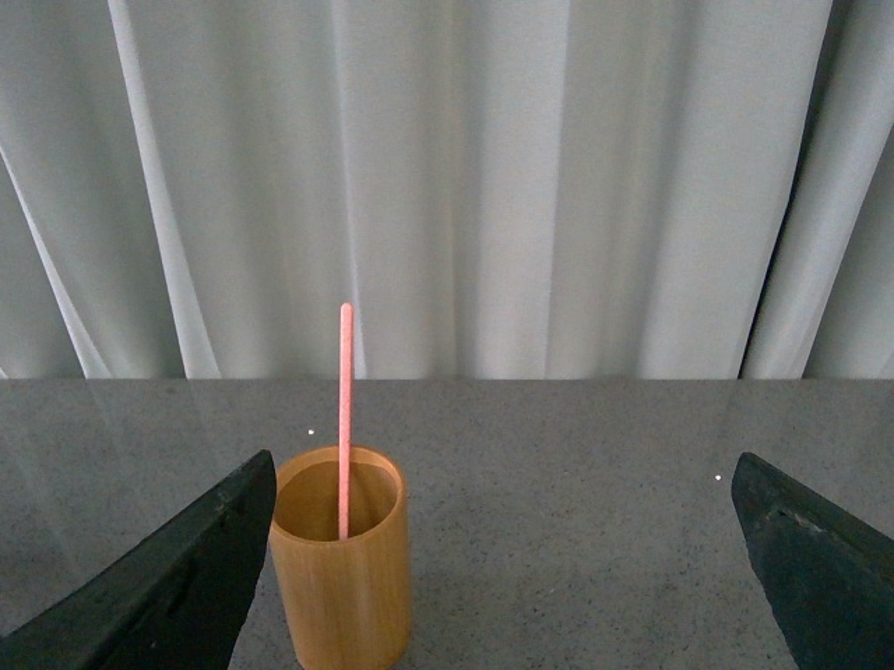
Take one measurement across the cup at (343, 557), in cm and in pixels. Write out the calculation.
Physical size ~ 7.7 cm
Edge pixels: (273, 561), (409, 554)
Size in the image = sqrt((409 - 273)**2 + (561 - 554)**2) = 136 px
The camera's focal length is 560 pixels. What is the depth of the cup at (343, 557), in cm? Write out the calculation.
Depth = focal length * physical size / size in the image = 560 * 7.7 / 136 = 31.7 cm
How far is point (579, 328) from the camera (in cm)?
63.2
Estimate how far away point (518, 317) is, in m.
0.619
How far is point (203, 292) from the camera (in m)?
0.596
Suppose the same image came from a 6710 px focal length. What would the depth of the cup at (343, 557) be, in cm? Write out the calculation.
Depth = focal length * physical size / size in the image = 6710 * 7.7 / 136 = 379.9 cm
